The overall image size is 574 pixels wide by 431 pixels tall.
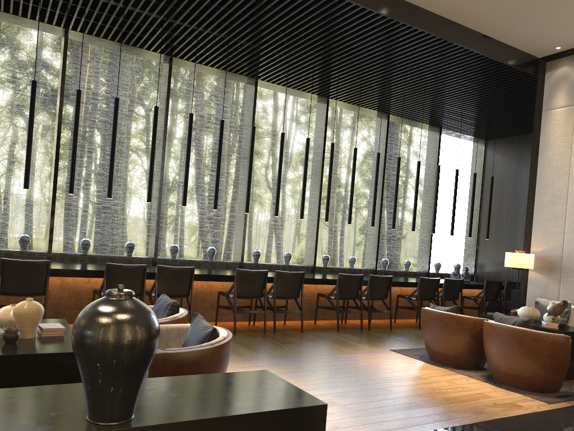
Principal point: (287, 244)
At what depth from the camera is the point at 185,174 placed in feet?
22.1

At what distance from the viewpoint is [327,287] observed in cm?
798

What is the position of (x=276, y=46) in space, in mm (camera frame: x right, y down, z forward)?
(-148, -2825, 7085)

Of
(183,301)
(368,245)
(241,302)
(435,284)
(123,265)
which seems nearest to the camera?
(123,265)

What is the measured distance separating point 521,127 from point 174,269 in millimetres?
8026

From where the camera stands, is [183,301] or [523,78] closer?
[183,301]

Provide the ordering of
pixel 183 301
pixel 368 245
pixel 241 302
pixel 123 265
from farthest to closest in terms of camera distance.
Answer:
pixel 368 245 > pixel 241 302 > pixel 183 301 > pixel 123 265

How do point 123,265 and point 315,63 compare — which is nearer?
point 123,265

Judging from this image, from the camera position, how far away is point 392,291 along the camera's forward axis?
869 centimetres

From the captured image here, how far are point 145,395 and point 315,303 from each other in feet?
19.2

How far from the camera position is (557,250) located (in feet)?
22.5

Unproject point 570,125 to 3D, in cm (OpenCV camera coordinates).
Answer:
(389, -164, 680)

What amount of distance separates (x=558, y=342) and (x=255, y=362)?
9.25ft

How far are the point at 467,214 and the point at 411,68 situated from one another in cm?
543

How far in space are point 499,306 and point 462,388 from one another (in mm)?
5605

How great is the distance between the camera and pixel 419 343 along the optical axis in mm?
6680

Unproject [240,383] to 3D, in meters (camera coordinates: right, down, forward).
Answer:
(-0.22, 0.67, 2.41)

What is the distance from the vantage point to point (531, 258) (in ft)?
22.6

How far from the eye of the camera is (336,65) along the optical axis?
7590 mm

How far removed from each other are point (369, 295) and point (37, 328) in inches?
199

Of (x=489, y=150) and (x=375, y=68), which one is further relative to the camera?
(x=489, y=150)

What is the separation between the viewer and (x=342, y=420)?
3.50m

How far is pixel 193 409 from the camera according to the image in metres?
1.99
